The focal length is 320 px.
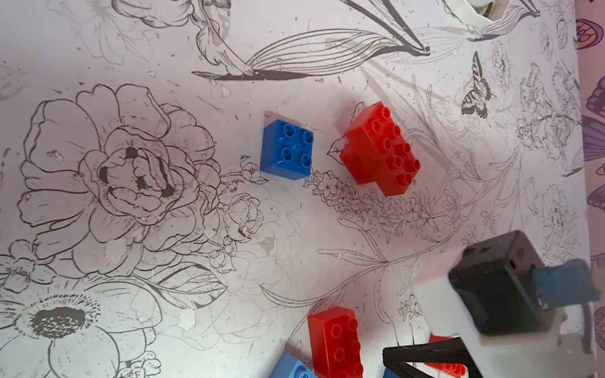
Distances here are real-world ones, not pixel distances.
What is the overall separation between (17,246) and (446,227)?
1.189 feet

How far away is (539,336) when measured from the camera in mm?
124

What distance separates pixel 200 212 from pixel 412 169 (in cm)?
16.7

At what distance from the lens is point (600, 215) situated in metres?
0.636

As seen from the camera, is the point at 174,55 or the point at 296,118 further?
the point at 296,118

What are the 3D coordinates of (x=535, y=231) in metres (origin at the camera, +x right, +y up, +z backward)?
(0.335, -0.060, -0.481)

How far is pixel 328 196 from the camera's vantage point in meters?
0.265

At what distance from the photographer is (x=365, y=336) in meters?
0.268

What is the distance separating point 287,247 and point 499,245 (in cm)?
13.7

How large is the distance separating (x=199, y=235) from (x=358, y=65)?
0.207 metres

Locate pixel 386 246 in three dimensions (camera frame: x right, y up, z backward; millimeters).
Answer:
(77, -51, -297)

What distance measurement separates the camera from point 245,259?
0.215 meters

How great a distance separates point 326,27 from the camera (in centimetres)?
28.9

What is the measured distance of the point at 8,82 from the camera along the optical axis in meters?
0.156

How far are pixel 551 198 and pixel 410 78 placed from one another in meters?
0.350

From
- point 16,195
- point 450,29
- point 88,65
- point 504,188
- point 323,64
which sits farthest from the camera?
point 504,188

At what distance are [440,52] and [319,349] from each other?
33.3cm

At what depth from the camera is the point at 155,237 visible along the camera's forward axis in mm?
184

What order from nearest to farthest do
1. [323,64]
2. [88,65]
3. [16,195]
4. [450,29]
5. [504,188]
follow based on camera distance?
[16,195]
[88,65]
[323,64]
[450,29]
[504,188]

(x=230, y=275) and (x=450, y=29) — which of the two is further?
(x=450, y=29)

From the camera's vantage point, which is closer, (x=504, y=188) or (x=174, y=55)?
(x=174, y=55)

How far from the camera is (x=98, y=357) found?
157 mm

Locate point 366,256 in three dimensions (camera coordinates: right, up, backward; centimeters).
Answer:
(5.5, -5.7, -28.1)
